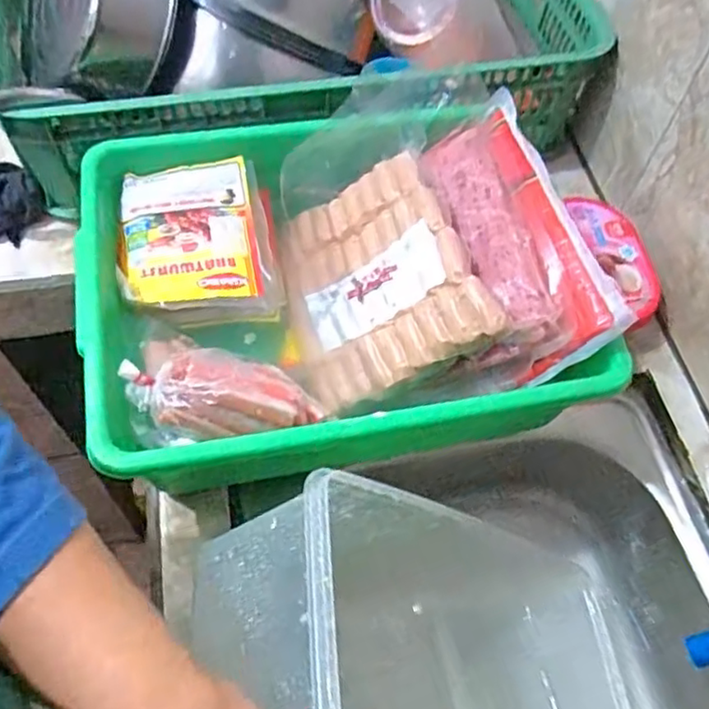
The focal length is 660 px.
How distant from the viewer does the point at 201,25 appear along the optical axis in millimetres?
579

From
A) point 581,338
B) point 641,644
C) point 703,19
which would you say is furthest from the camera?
point 641,644

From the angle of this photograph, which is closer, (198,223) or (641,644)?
(198,223)

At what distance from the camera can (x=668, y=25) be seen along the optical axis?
0.579m

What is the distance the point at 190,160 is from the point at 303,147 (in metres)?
0.103

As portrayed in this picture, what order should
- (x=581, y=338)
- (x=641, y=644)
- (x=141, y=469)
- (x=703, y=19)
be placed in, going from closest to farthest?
(x=141, y=469) → (x=581, y=338) → (x=703, y=19) → (x=641, y=644)

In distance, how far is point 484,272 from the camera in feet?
1.749

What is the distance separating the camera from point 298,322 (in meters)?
0.566

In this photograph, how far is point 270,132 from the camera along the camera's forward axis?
1.941 ft

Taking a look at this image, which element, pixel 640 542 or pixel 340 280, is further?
pixel 640 542

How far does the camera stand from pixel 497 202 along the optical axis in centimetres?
54.6

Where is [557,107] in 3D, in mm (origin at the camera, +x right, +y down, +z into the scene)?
(217, -264, 706)

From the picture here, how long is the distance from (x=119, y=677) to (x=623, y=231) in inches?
22.50

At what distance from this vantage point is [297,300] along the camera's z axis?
22.52 inches

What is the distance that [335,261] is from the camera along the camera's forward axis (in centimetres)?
57.5

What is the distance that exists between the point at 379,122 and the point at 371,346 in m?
0.208

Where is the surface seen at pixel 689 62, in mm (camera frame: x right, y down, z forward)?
(284, -248, 561)

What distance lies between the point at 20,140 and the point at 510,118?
0.432 metres

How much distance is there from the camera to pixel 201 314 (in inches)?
20.85

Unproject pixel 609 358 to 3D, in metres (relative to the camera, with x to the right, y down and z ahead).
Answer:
(0.189, 0.003, 0.489)

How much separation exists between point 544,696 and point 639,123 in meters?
0.554

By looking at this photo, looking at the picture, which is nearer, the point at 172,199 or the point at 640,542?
the point at 172,199

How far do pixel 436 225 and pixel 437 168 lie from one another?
0.092 m
